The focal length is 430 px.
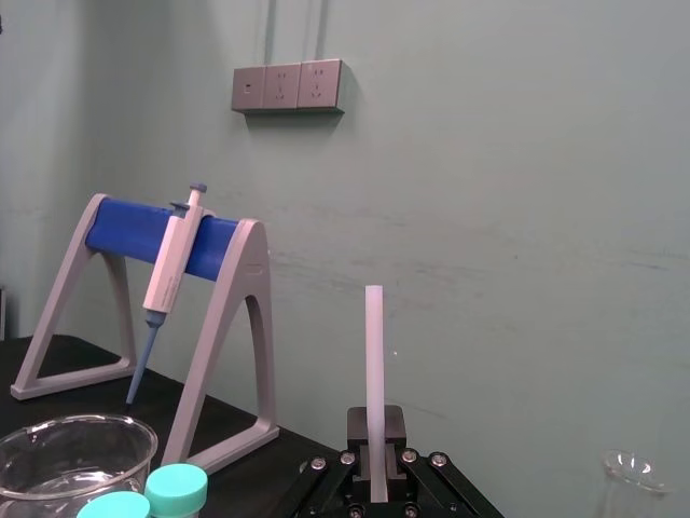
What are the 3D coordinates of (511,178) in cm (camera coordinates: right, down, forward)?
(25.6, -13.8, 66.9)

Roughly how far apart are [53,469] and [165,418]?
273mm

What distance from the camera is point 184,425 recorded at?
41.4 centimetres

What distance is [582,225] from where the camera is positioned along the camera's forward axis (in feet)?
2.04

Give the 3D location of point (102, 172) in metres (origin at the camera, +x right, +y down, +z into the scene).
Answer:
(-0.699, -0.266, 1.196)

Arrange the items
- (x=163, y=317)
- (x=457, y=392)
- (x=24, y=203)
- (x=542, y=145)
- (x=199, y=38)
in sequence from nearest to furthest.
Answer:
1. (x=163, y=317)
2. (x=542, y=145)
3. (x=457, y=392)
4. (x=199, y=38)
5. (x=24, y=203)

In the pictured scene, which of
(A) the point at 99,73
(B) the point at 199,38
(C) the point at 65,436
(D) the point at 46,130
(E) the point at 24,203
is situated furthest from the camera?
(E) the point at 24,203

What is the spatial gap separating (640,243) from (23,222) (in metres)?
1.74

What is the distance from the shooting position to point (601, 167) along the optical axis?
0.61m

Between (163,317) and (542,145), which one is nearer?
(163,317)

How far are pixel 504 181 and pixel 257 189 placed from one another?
0.51 metres

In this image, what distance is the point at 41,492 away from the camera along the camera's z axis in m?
0.27

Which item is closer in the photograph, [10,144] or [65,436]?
[65,436]

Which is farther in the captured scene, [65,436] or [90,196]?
[90,196]

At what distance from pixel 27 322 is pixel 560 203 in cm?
165.9

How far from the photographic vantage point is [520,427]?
2.208 feet

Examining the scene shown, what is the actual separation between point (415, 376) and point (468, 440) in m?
0.14

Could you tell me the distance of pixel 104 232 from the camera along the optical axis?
55.7 centimetres

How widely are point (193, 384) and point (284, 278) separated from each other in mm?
482

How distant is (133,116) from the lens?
1.12 meters

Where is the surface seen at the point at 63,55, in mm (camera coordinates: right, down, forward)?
(-867, -637, 1275)

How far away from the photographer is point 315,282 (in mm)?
855

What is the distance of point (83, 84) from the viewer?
4.032ft
